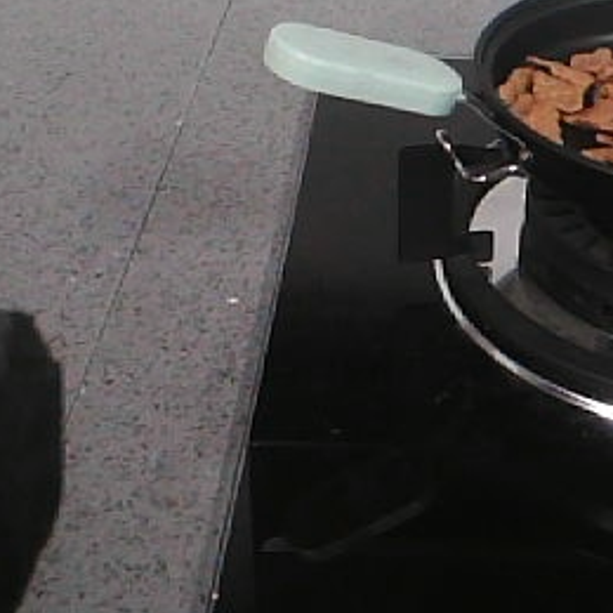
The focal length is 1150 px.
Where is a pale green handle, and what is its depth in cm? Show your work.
Pixel: (333, 62)
Endpoints: (268, 46), (460, 94)
Size in the image = sqrt((460 - 268)^2 + (94 - 46)^2) = 198 px
Physical size: about 6.3 cm
Distance = focal length * physical size / size in the image = 1150 * 6.3 / 198 = 36.6 cm
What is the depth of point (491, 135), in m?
0.509
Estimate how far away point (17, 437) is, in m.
0.096
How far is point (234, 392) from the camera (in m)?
0.396
